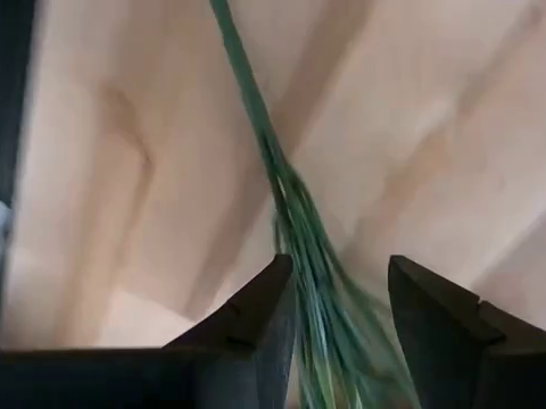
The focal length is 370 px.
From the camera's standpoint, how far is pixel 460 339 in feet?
0.201

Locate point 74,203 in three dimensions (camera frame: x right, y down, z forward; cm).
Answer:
(-7.9, 0.0, 15.6)

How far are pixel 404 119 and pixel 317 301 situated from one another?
0.245ft

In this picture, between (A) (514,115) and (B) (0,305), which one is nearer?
(A) (514,115)

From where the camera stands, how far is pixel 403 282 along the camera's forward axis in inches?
3.42

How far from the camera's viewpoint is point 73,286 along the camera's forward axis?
179 millimetres

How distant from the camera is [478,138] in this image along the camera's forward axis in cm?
11.1

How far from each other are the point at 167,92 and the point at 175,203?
0.042m

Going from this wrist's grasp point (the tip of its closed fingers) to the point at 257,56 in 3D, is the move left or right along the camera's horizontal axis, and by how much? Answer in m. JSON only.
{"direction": "left", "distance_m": 0.027}

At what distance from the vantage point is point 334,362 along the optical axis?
14.6cm

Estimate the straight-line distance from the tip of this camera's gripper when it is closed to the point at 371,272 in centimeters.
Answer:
3.9

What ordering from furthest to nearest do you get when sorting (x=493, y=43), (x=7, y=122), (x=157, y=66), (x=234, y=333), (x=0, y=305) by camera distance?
1. (x=0, y=305)
2. (x=7, y=122)
3. (x=157, y=66)
4. (x=493, y=43)
5. (x=234, y=333)

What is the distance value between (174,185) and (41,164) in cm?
5.3

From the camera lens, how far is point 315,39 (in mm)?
110

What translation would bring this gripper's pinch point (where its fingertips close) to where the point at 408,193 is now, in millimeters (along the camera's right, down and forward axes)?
(25, -22, 17)

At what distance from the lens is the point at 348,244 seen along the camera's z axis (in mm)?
138

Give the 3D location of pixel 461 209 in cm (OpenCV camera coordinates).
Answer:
(6.6, 0.2, 12.3)

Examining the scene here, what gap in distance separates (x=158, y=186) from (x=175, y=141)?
0.067 feet

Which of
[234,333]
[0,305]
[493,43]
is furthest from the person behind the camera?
[0,305]

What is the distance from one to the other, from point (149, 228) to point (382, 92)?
0.104 metres

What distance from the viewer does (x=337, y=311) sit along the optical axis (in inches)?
5.67

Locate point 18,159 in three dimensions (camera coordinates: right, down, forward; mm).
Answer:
(-97, -17, 152)

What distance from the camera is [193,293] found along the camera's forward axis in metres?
0.165

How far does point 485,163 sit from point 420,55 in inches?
1.63

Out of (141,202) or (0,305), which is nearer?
(141,202)

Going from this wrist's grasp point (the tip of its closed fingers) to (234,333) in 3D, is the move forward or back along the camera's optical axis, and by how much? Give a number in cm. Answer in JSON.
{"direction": "back", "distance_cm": 4.4}

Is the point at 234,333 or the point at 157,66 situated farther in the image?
the point at 157,66
